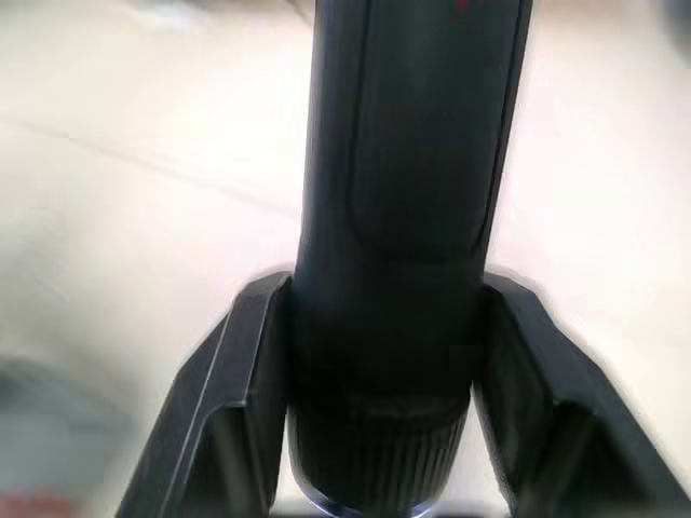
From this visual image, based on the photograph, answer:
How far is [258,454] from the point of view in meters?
0.063

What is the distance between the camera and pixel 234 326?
0.225 ft

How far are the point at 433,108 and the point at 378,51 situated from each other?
1.1 cm

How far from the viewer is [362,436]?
7.5cm

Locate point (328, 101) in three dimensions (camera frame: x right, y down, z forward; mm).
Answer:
(-3, -24, 67)

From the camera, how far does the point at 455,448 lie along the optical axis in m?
0.085

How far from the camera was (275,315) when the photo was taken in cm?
7.3

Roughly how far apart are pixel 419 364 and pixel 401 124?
0.125 feet

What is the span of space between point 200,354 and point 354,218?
0.031 metres

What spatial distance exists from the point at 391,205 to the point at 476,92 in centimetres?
2.1

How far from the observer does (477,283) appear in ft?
0.242

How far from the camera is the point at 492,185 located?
0.071 meters

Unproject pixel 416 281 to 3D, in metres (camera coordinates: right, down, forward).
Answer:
(0.011, 0.004, 0.067)

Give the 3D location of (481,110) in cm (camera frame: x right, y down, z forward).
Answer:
(2.0, -2.2, 6.3)

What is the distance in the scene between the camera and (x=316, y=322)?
0.073 meters

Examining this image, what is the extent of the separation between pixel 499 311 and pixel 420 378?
1.8 cm

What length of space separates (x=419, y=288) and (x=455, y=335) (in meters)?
0.012

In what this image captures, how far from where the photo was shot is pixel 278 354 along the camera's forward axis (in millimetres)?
72
